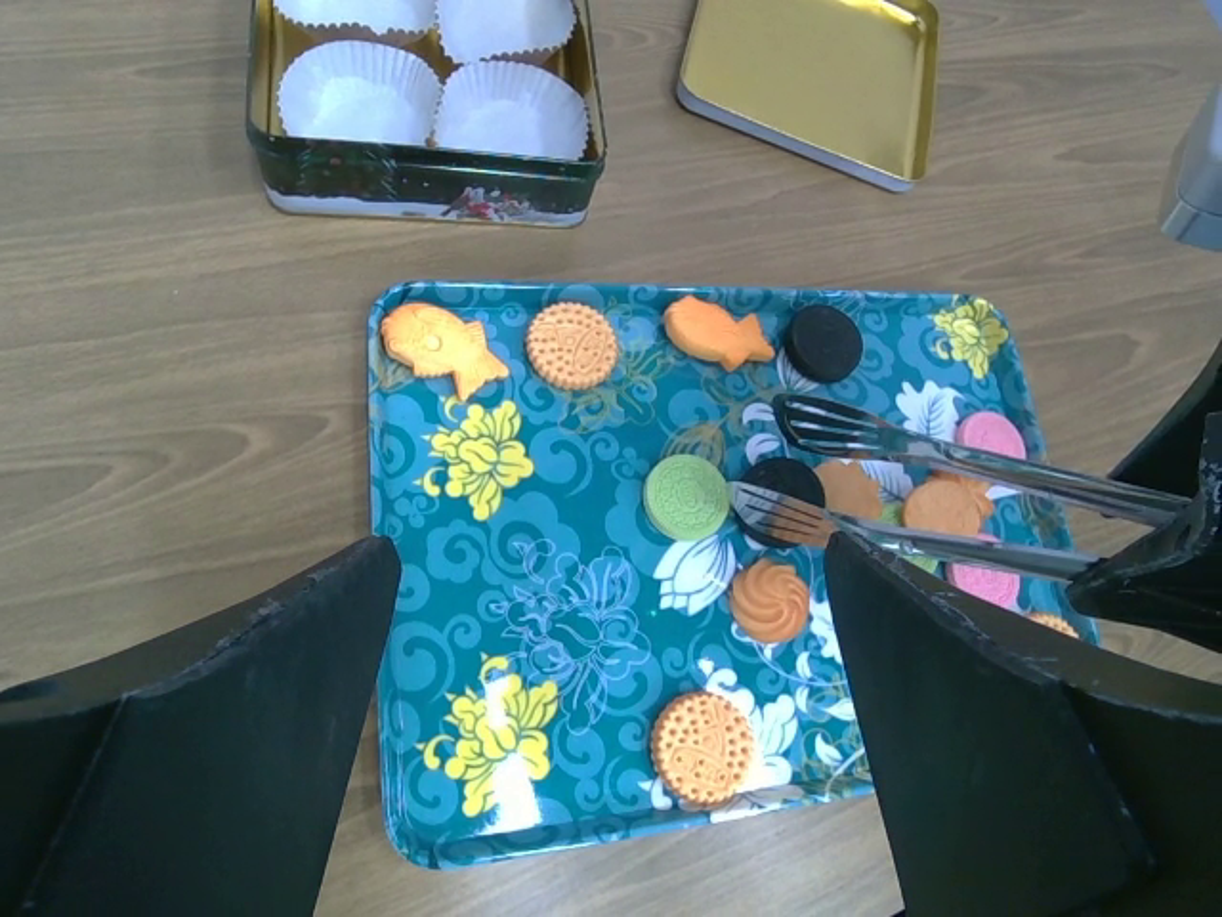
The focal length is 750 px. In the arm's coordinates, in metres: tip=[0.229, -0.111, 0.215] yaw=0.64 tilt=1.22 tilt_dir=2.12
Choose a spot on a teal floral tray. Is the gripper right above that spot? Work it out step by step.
Teal floral tray: pixel (516, 631)
Spot straight below the gripper: (507, 648)
Gap right in the image ≈ 0.003 m
Gap up in the image ≈ 0.008 m
Image right, in the arm's axes = (cos(yaw), sin(yaw)) = (cos(0.64), sin(0.64)) = (0.802, 0.597)
Image up, in the arm's axes = (-sin(yaw), cos(yaw)) = (-0.597, 0.802)
Move = gap right × image right + gap up × image up = 0.003 × (0.802, 0.597) + 0.008 × (-0.597, 0.802) = (-0.002, 0.008) m
Goal = tip + move = (0.229, -0.111) + (-0.002, 0.008) = (0.227, -0.103) m
Length of the move = √((-0.002)² + 0.008²) = 0.008 m
Lined up (within 0.02 m)? 0.008 < 0.02, so yes
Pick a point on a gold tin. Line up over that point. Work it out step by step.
Gold tin: pixel (430, 182)
Spot straight below the gripper: (507, 648)
Gap right in the image ≈ -0.051 m
Gap up in the image ≈ 0.221 m
Image right, in the arm's axes = (cos(yaw), sin(yaw)) = (cos(0.64), sin(0.64)) = (0.802, 0.597)
Image up, in the arm's axes = (-sin(yaw), cos(yaw)) = (-0.597, 0.802)
Move = gap right × image right + gap up × image up = -0.051 × (0.802, 0.597) + 0.221 × (-0.597, 0.802) = (-0.173, 0.147) m
Goal = tip + move = (0.229, -0.111) + (-0.173, 0.147) = (0.056, 0.036) m
Length of the move = √((-0.173)² + 0.147²) = 0.227 m
Lined up before moving (within 0.02 m)? 0.227 ≥ 0.02, so no
